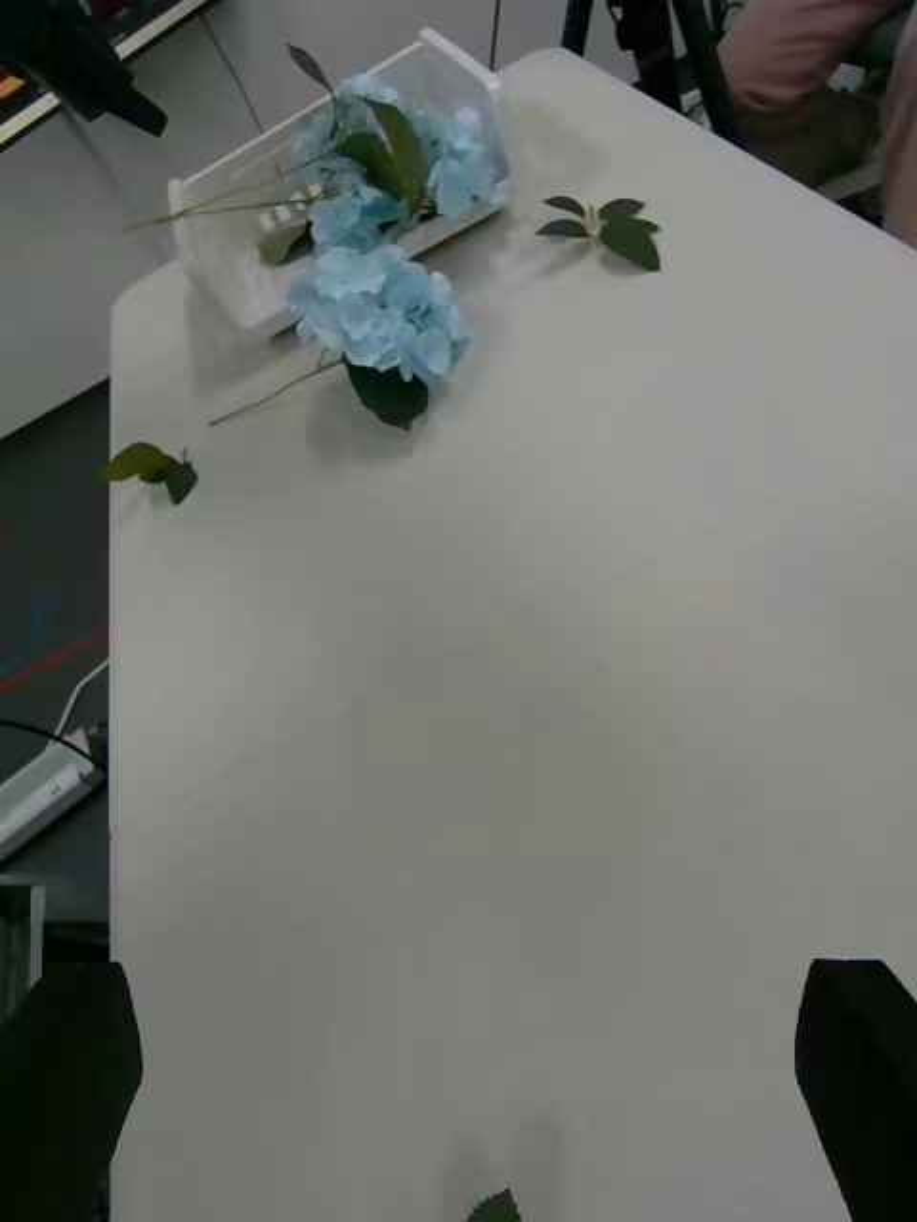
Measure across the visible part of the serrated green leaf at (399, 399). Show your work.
True size ≈ 7.1 cm
Edges: (351, 383), (425, 408)
Size in pixels = √((425 - 351)² + (408 - 383)²) = 78 px
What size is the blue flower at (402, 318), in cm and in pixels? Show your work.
True size ≈ 14.6 cm
Edges: (312, 276), (465, 347)
Size in pixels = √((465 - 312)² + (347 - 276)²) = 169 px
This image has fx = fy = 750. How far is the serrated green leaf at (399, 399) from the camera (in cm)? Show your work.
Distance = focal length · true size / size in pixels = 750 · 7.1 / 78 = 68.3 cm
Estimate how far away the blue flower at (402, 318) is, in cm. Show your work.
Distance = focal length · true size / size in pixels = 750 · 14.6 / 169 = 64.8 cm
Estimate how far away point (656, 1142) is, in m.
0.33
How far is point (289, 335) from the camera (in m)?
0.84
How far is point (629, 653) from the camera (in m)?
0.47
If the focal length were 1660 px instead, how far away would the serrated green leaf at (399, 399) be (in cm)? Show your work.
Distance = focal length · true size / size in pixels = 1660 · 7.1 / 78 = 151.1 cm
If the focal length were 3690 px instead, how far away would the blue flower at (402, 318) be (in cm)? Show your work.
Distance = focal length · true size / size in pixels = 3690 · 14.6 / 169 = 318.8 cm
